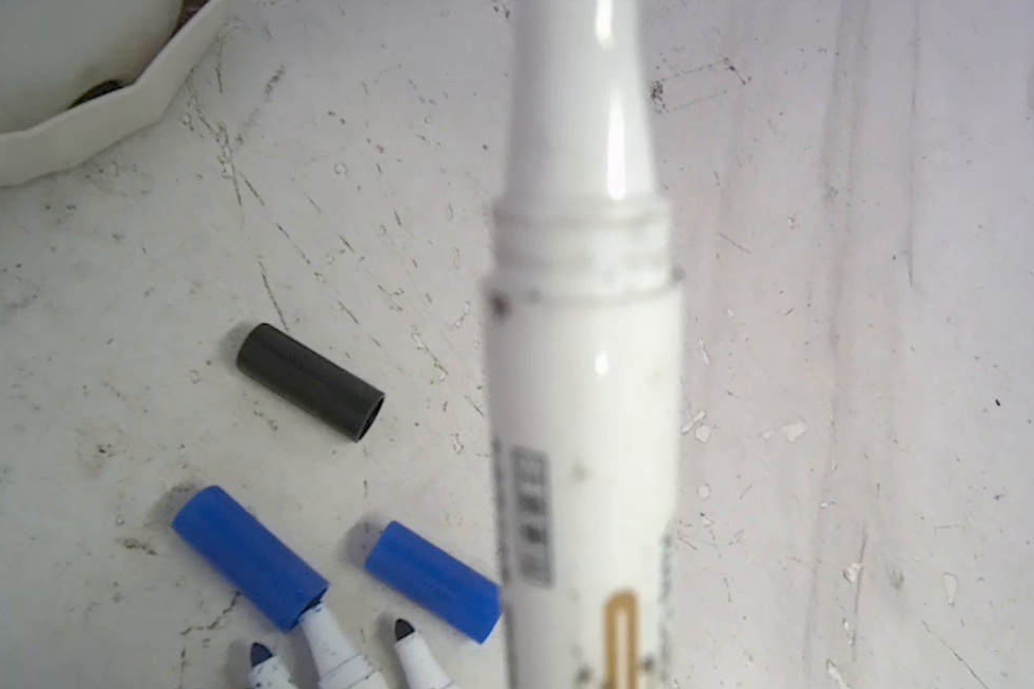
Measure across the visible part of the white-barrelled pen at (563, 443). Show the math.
True size ≈ 1.2 cm
Opposite edges: (493, 443), (679, 443)
Apparent size = 679 − 493 = 186 px
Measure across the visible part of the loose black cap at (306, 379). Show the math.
True size ≈ 3.6 cm
Opposite edges: (243, 340), (374, 421)
Apparent size = √((374 − 243)² + (421 − 340)²) = 154 px
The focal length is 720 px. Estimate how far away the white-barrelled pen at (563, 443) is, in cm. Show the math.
Depth = focal length × true size / apparent size = 720 × 1.2 / 186 = 4.6 cm
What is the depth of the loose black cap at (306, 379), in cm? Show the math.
Depth = focal length × true size / apparent size = 720 × 3.6 / 154 = 16.8 cm
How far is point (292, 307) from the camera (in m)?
0.19
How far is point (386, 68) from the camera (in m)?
0.23
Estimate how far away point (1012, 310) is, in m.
0.30
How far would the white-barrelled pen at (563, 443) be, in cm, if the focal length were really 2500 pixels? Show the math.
Depth = focal length × true size / apparent size = 2500 × 1.2 / 186 = 16.1 cm
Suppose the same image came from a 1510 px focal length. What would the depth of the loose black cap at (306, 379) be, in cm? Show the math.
Depth = focal length × true size / apparent size = 1510 × 3.6 / 154 = 35.3 cm
